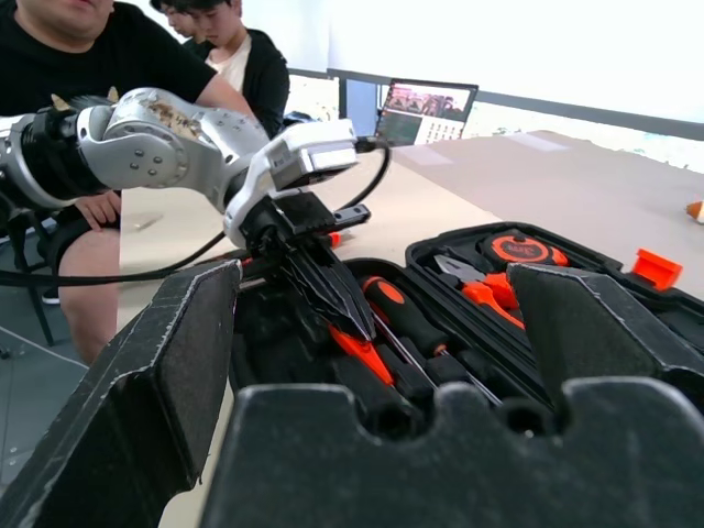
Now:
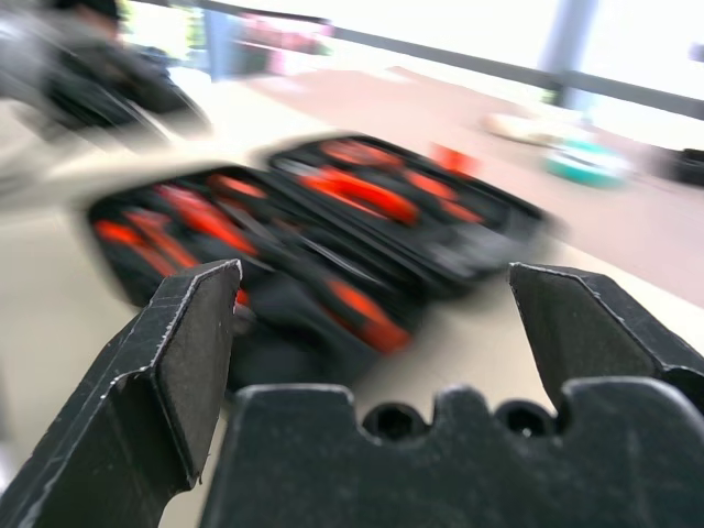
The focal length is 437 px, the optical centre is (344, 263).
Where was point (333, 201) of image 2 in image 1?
[489, 315]
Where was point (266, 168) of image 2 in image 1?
[409, 263]
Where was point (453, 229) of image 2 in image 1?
hidden
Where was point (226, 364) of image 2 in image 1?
on the gripper
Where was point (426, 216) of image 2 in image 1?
hidden
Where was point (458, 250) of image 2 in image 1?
hidden
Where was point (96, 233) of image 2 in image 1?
hidden
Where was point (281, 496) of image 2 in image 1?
on the gripper
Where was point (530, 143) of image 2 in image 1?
out of view
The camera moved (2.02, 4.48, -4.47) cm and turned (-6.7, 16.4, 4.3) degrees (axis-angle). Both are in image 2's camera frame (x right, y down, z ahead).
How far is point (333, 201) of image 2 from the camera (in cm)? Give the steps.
In image 1: (489, 315)
Lens distortion: small
Corrected for the turn = (489, 315) rotated by (6.7, -16.4, -4.3) degrees = (360, 256)
Shift in y = 256 - 201 = 55 px
Pixels from centre = 256 - 263 = -7 px
Depth = (focal length * move down - pixels from centre * move ahead) / shift = (437 * 4.48 - (-7) * (-4.47)) / 55 = (1957.76 - 31.29) / 55 = 1926.47 / 55 = 35.0 cm
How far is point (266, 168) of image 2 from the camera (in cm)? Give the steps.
In image 1: (409, 263)
Lens distortion: small
Corrected for the turn = (409, 263) rotated by (6.7, -16.4, -4.3) degrees = (281, 211)
Shift in y = 211 - 168 = 43 px
Pixels from centre = 211 - 263 = -52 px
Depth = (focal length * move down - pixels from centre * move ahead) / shift = (437 * 4.48 - (-52) * (-4.47)) / 43 = (1957.76 - 232.44) / 43 = 1725.32 / 43 = 40.1 cm
